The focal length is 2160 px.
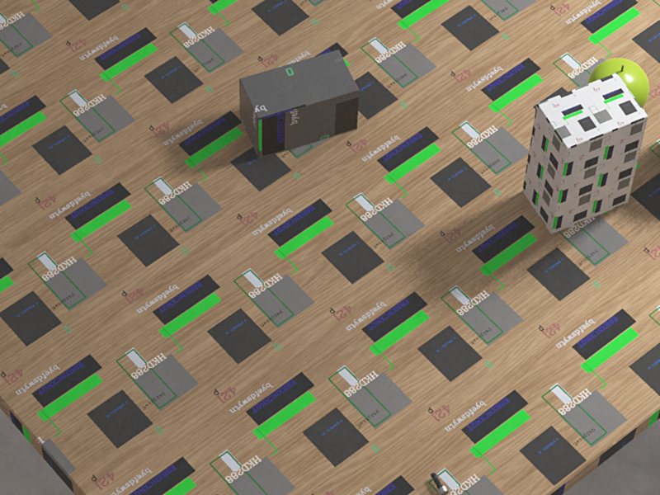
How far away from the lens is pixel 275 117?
2.401 m

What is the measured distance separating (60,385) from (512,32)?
701mm

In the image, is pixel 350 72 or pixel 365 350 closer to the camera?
pixel 365 350

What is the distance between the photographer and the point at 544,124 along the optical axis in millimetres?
2306

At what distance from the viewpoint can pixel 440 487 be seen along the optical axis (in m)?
2.213

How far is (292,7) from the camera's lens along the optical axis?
258.1cm

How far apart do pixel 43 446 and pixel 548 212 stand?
609 millimetres

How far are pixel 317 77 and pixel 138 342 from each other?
1.206 feet

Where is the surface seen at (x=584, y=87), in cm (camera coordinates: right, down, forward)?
(27.2, -17.1, 231.7)

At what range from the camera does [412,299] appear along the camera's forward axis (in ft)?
7.719

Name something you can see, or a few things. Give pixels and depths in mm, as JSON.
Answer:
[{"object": "bolt", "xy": [439, 485], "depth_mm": 2218}]

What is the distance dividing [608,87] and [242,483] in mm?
575

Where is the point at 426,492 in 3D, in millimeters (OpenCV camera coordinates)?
(100, 251, 2222)

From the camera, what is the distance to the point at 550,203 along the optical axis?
2371mm

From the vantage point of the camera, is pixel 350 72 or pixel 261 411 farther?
pixel 350 72

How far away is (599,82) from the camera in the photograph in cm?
232.1

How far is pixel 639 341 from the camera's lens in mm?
2329
